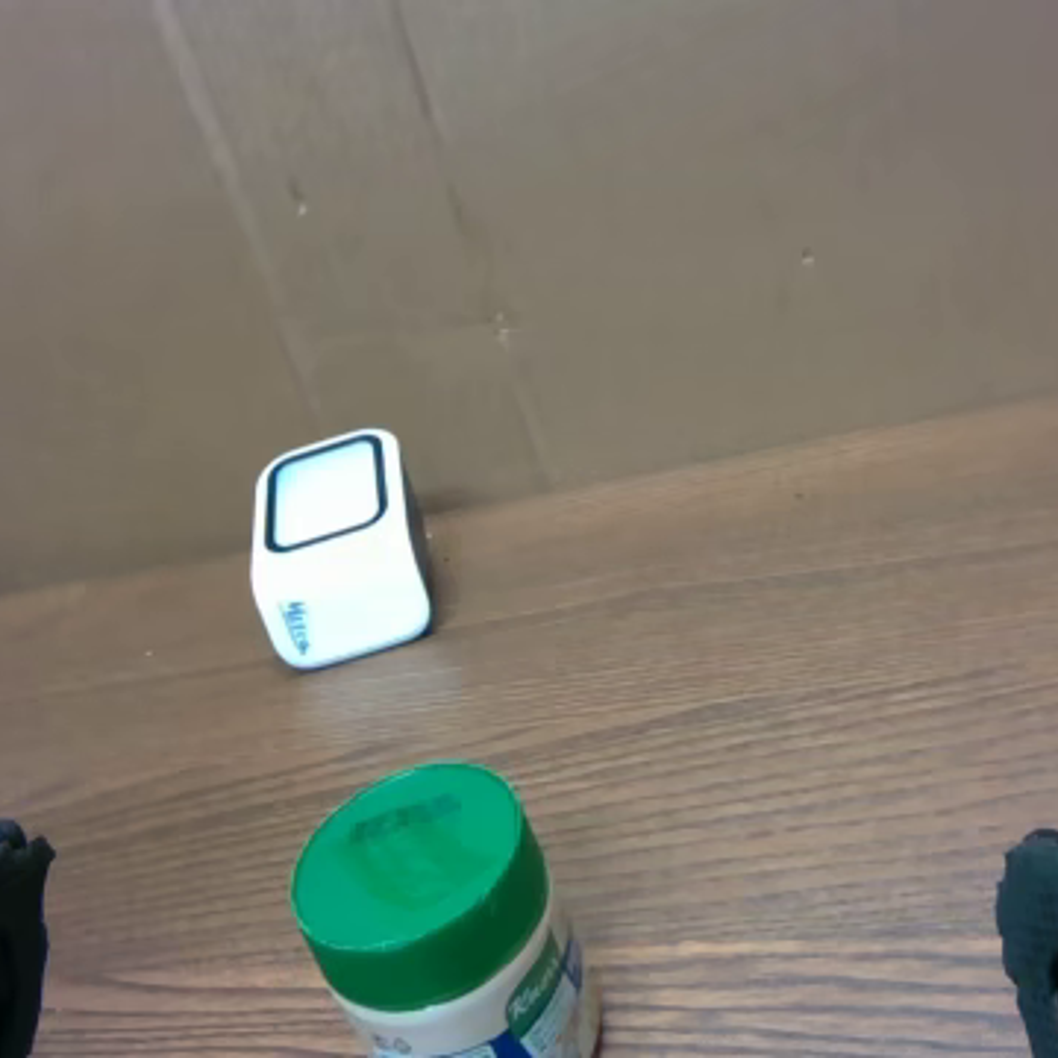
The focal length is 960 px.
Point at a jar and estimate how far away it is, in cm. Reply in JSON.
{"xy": [433, 927], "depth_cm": 22.7}
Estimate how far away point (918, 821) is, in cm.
32.0
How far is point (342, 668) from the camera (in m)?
0.522
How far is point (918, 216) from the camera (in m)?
0.541
